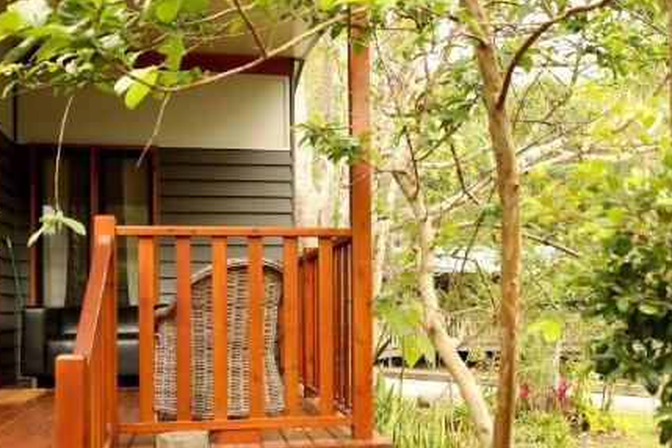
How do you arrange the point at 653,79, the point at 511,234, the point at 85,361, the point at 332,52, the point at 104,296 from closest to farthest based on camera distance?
the point at 511,234 < the point at 85,361 < the point at 104,296 < the point at 653,79 < the point at 332,52

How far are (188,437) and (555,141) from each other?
3.11 m

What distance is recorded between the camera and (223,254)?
357 centimetres

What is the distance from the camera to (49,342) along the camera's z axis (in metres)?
5.99

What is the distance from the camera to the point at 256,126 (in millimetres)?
7003

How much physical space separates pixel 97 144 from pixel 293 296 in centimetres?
381

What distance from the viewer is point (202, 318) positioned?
160 inches

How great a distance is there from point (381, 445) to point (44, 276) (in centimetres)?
437

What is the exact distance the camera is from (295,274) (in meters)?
3.62

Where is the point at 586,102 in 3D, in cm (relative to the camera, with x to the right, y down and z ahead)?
(138, -66, 463)

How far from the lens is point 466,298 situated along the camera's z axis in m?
6.60

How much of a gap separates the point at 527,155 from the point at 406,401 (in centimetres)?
191

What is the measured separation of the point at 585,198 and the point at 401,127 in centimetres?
142

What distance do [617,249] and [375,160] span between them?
1.89 metres

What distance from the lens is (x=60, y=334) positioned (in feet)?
19.8

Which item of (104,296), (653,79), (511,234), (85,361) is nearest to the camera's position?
(511,234)

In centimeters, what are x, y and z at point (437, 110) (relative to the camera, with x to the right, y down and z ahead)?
(42, -46, 343)

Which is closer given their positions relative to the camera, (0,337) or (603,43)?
(603,43)

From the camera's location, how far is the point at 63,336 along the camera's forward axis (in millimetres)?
6052

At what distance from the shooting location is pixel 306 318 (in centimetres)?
458

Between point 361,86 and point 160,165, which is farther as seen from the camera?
point 160,165

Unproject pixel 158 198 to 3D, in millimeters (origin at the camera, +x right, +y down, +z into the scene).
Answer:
(-1492, -201, 6912)

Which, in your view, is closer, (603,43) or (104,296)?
(104,296)
